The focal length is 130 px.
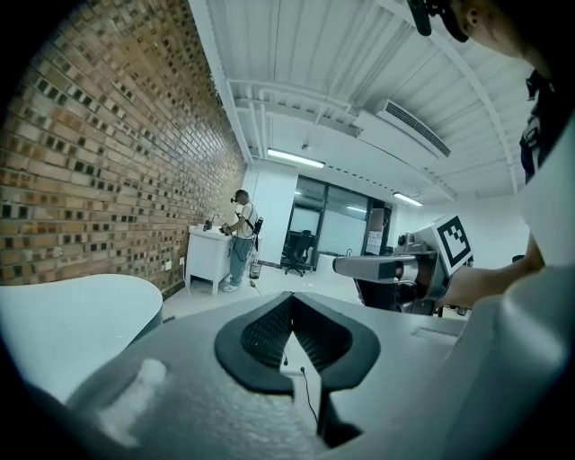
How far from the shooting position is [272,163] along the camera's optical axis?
3408 mm

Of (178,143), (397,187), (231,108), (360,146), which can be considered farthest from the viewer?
(397,187)

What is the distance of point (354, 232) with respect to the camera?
13.187ft

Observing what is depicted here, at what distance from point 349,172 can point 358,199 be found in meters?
1.084

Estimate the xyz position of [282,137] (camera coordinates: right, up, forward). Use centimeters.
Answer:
(-15.1, 184.8, 255.4)

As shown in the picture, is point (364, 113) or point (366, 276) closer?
point (366, 276)

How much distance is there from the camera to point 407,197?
9.454ft

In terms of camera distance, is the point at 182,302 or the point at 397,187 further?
the point at 397,187

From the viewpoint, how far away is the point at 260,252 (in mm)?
3356

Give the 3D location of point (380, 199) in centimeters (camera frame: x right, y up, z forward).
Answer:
(297.7, 88.4, 393.5)

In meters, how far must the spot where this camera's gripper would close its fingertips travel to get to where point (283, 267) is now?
3.497

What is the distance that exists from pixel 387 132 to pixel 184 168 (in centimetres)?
252.4

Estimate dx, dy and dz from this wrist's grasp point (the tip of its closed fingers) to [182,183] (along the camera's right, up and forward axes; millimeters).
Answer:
(-1115, 491, 1051)

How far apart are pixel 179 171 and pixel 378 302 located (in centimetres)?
163.4

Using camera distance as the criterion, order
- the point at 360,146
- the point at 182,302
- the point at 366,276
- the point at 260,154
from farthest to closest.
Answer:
the point at 260,154 > the point at 360,146 > the point at 182,302 > the point at 366,276

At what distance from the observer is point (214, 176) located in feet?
5.913

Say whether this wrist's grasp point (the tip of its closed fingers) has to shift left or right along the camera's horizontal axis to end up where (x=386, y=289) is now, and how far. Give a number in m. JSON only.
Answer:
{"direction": "right", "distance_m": 0.135}

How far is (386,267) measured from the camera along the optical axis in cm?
13.8

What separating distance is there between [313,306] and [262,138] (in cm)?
292.2

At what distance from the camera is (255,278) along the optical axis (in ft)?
7.905

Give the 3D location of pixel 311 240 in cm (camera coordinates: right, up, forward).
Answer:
(51.4, -34.5, 319.5)

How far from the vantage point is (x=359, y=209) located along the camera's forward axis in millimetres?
4067

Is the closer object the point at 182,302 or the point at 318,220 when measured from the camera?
the point at 182,302

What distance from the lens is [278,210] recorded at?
3.414 meters

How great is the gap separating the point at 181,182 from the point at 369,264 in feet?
5.341

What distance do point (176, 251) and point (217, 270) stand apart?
54.5cm

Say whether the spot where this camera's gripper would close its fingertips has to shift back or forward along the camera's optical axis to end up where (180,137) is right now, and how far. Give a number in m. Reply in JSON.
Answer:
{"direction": "forward", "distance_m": 0.793}
